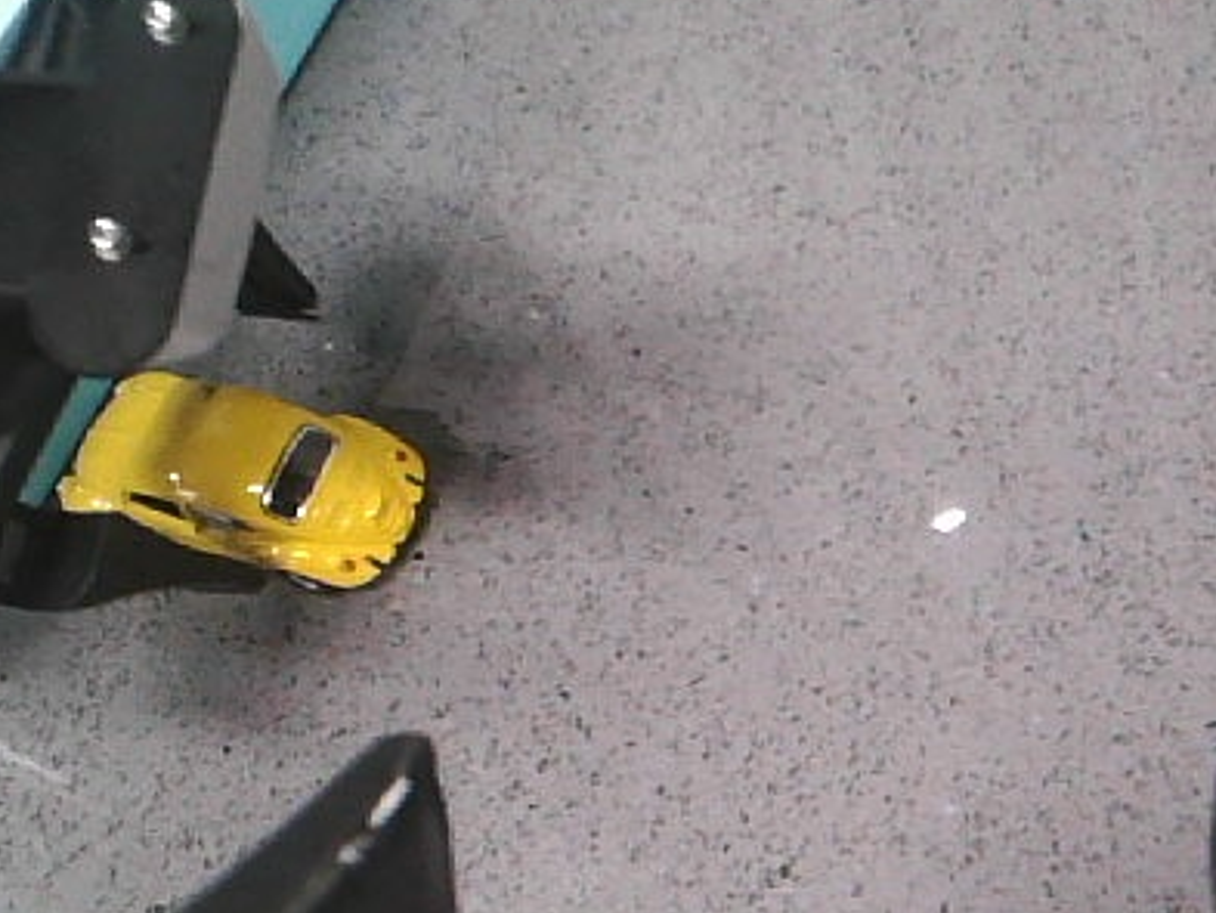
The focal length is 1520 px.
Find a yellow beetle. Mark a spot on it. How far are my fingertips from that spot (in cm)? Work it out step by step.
Where the fingertips would meet: pixel (856, 831), depth ≈ 11.7 cm
Yellow beetle: pixel (252, 478), depth ≈ 39.5 cm
Ahead = object depth - fingertip depth = 39.5 - 11.7 = 27.8 cm
Right of the fingertips ≈ -14.9 cm
Down from the fingertips ≈ -1.5 cm
Straight-line distance = √(ahead² + right² + down²) = √(27.8² + (-14.9)² + (-1.5)²) = 31.6 cm
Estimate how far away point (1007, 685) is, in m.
0.361
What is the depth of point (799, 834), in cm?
35.5
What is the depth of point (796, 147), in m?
0.457
